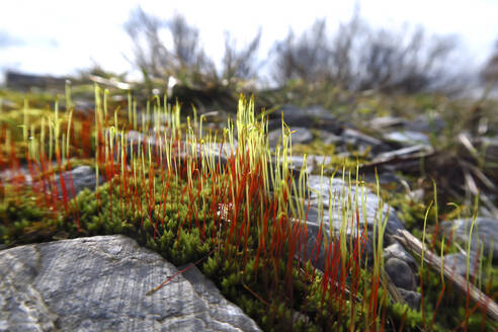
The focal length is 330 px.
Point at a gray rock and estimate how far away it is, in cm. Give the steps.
Pixel: (305, 118)
Edges: (270, 115), (341, 125)
Size in the image = sqrt((341 - 270)^2 + (125 - 115)^2) = 72 px
Real size: about 4.6 cm
Depth = focal length * real size / size in the image = 330 * 4.6 / 72 = 21.1 cm
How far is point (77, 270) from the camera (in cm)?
8.9
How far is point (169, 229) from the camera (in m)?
0.103
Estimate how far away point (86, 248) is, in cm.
9.5
